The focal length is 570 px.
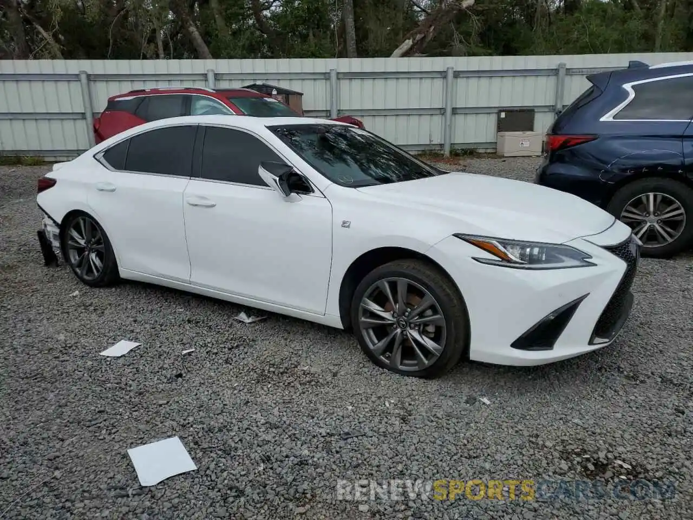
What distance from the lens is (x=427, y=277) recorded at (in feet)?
10.4

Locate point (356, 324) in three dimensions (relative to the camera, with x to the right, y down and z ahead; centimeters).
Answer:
(6, 40, 352)

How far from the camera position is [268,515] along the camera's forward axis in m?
2.35

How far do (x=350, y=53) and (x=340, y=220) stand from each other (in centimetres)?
2073

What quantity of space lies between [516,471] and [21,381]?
113 inches

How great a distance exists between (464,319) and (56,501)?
213cm

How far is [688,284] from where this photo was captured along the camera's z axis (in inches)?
195

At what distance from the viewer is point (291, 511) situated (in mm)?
2375

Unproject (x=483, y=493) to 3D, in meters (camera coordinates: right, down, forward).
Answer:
(0.59, 1.01, 2.47)

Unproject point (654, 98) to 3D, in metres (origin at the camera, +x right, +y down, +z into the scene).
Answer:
(2.91, -1.52, 5.41)

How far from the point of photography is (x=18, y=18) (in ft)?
70.0

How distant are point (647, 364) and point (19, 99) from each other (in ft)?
45.0

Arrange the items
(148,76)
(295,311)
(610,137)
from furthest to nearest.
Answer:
(148,76), (610,137), (295,311)

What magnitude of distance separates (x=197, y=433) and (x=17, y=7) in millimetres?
23817

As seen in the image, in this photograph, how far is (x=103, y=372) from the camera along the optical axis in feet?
11.7

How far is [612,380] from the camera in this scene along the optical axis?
133 inches

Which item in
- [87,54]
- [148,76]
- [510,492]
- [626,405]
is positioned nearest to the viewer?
[510,492]

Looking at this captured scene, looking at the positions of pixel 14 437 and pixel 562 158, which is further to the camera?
pixel 562 158

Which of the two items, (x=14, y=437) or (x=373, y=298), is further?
(x=373, y=298)

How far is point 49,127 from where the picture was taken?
42.8 ft

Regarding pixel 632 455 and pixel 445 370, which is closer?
pixel 632 455

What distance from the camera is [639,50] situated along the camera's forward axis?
22.8 m

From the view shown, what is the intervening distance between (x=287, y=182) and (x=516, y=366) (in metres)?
1.84
